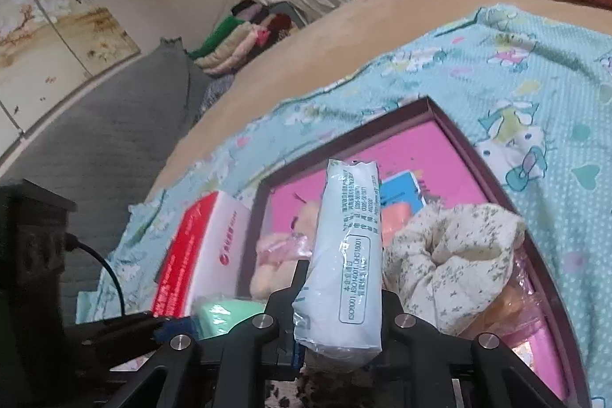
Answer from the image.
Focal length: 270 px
How far into the scene is the tissue pack at pixel [347, 258], counting from the camera (millimeters)? Just the number. 80
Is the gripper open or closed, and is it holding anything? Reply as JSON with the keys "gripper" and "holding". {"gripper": "closed around an object", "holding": "white plastic packet with green print"}
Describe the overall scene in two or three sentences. A dark gripper reaches over a bed or similar soft surface covered with a light blue cartoon-print cloth. A dark-rimmed box or tray with a pink bottom holds assorted items, including a plush toy and a pale patterned fabric item, with a red and white box beside it. Folded or piled fabrics are visible in the background.
Determine whether the tissue pack at pixel [347, 258] is narrower than 10 mm. no
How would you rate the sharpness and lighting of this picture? Somewhat soft and grainy, with dim indoor lighting
